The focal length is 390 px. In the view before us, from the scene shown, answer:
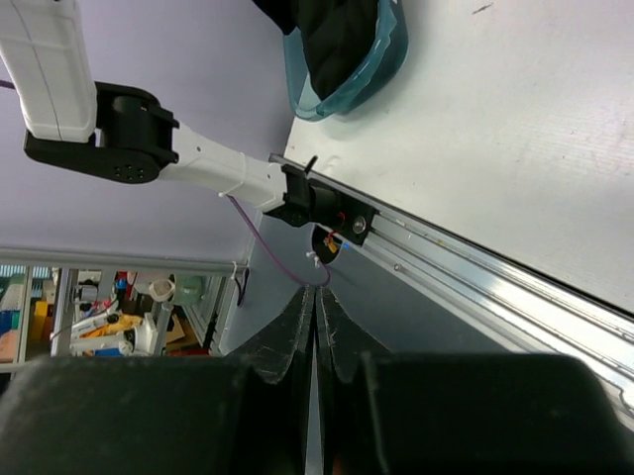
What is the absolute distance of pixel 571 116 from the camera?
41.0 centimetres

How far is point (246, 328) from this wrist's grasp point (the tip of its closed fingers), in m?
0.841

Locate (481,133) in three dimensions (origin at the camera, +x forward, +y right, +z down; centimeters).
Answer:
(49.4, 21.3, -13.1)

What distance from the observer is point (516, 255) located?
17.36 inches

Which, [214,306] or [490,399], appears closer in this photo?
[490,399]

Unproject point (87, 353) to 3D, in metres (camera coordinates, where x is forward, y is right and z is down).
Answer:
(1.388, -0.817, 0.423)

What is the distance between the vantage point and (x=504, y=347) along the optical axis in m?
0.442

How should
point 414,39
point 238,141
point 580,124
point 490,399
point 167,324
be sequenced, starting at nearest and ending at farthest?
point 490,399 → point 580,124 → point 414,39 → point 238,141 → point 167,324

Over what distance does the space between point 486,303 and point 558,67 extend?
10.90 inches

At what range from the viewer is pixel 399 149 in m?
0.605

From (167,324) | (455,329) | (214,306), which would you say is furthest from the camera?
(167,324)

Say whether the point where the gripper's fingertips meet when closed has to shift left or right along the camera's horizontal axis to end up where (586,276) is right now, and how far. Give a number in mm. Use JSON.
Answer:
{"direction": "right", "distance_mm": 273}

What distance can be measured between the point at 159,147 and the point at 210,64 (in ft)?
1.409

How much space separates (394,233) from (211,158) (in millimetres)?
288

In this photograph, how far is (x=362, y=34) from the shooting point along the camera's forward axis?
1.823 ft

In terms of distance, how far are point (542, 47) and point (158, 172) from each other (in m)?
0.463

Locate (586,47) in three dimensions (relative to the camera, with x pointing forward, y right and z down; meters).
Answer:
(0.404, 0.285, -0.198)

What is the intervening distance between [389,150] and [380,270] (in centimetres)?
19.1

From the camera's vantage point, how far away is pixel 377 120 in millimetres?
651

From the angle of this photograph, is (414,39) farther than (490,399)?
Yes

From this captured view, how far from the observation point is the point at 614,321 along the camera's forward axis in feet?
1.188

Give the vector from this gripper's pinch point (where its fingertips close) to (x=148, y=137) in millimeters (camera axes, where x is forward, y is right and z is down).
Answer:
(270, -177, -126)

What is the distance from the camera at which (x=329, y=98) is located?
62.6 cm

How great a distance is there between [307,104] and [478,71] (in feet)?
0.971

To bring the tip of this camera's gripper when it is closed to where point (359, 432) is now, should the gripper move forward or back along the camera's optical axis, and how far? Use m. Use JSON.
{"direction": "back", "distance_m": 0.105}

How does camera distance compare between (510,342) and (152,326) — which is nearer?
(510,342)

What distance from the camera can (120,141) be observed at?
0.401 m
